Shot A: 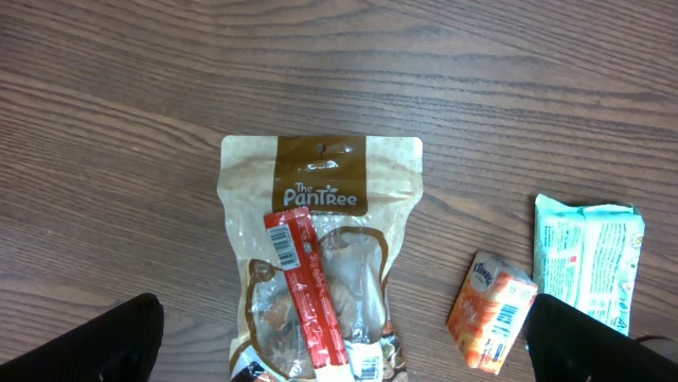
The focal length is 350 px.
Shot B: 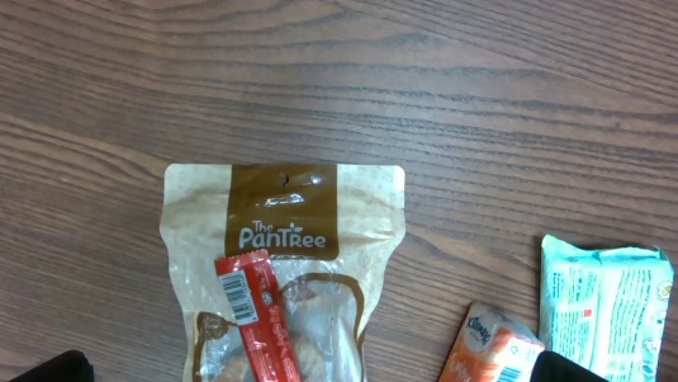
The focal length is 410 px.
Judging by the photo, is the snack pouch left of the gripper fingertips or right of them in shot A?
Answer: Right
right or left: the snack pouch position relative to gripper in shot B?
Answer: Right
